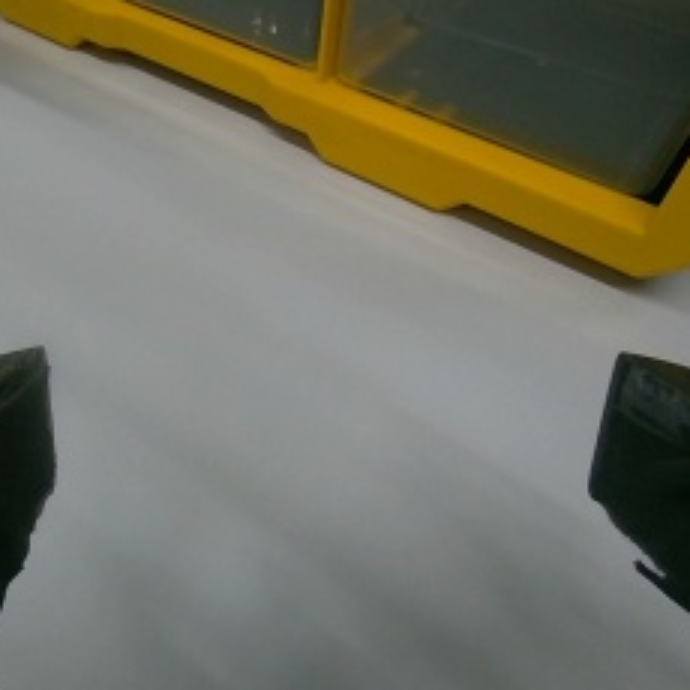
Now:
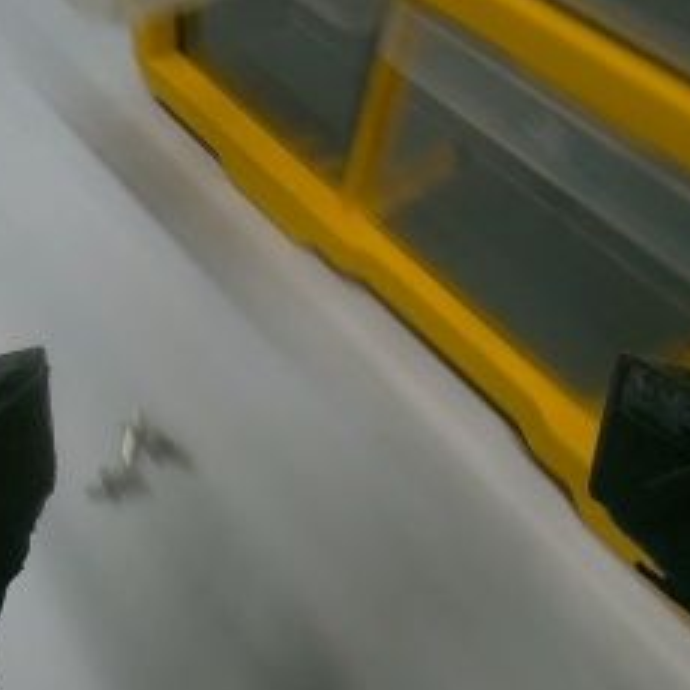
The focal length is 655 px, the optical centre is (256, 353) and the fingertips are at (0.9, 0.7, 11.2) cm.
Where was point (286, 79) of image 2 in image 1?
out of view
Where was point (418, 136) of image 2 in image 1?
out of view
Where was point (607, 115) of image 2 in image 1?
out of view
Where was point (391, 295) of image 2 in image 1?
[140, 48]
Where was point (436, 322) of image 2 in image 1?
[177, 49]
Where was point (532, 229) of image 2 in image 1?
out of view
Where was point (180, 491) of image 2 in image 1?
out of view
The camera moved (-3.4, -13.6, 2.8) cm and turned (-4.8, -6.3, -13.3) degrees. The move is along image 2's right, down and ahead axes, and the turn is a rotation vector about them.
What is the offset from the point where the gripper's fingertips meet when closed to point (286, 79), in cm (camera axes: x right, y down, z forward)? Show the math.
In image 1: out of view, so can't triangulate
Estimated depth ≈ 24.5 cm
Right of the camera = (x − centre x) × depth / focal length = (286 − 256) × 24.5 / 655 = 1.1 cm
Down from the camera = (y − centre y) × depth / focal length = (79 − 353) × 24.5 / 655 = -10.2 cm
Offset = (right, down, depth) − fingertips = (1.1, -10.2, 24.5) − (0.9, 0.7, 11.2) = (0.2, -10.9, 13.3) cm
Would closing now pinch that exact spot? no
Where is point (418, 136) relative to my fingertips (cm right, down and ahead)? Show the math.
In image 1: out of view, so can't triangulate
Estimated depth ≈ 20.6 cm
Right of the camera = (x − centre x) × depth / focal length = (418 − 256) × 20.6 / 655 = 5.1 cm
Down from the camera = (y − centre y) × depth / focal length = (136 − 353) × 20.6 / 655 = -6.8 cm
Offset = (right, down, depth) − fingertips = (5.1, -6.8, 20.6) − (0.9, 0.7, 11.2) = (4.2, -7.5, 9.4) cm
Would closing now pinch that exact spot? no
